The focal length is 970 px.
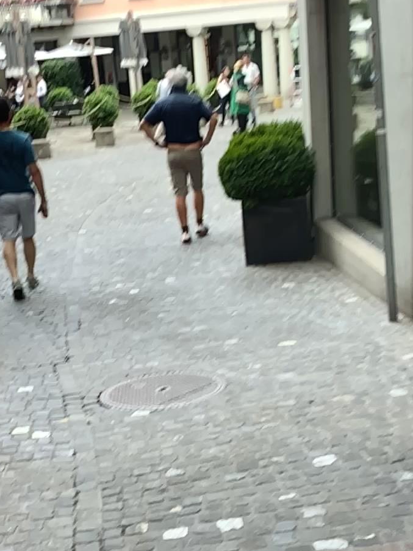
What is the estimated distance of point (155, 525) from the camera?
12.4ft

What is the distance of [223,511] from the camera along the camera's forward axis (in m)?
3.84

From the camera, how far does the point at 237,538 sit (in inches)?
142

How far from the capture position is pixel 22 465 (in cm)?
447

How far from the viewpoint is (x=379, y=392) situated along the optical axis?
15.9 ft

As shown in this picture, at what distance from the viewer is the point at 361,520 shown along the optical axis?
11.9 feet
